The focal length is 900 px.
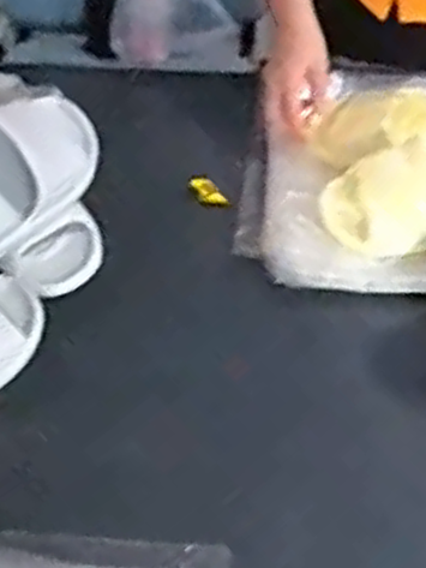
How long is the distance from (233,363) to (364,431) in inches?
5.73

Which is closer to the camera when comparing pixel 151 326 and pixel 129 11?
pixel 151 326

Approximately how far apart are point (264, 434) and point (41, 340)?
237 millimetres

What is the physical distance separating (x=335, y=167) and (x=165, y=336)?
0.25 meters

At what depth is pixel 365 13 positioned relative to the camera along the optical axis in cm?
102.8

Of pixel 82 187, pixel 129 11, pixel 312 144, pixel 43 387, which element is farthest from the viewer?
pixel 129 11

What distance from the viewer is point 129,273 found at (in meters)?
0.93

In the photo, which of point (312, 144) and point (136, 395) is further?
point (312, 144)

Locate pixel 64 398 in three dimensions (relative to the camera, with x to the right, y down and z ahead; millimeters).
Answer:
(-142, 109, 854)

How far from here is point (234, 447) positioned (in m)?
0.88

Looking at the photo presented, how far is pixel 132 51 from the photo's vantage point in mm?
1630

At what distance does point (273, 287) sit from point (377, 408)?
15.9 cm

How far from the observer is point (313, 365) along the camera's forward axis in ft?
2.95

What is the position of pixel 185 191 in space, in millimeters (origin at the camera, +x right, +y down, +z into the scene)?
(-31, -102, 1007)

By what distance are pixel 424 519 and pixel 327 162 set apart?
1.246 feet

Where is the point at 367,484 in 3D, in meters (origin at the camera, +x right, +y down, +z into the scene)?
(0.153, 0.199, 0.890)

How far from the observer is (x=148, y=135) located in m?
1.03

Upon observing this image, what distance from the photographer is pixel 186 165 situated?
102.8 cm

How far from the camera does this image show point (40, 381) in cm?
85.1

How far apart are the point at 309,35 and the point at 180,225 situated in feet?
0.84

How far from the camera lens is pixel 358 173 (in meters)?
0.93

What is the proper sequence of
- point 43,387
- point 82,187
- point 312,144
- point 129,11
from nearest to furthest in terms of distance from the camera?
point 43,387, point 82,187, point 312,144, point 129,11
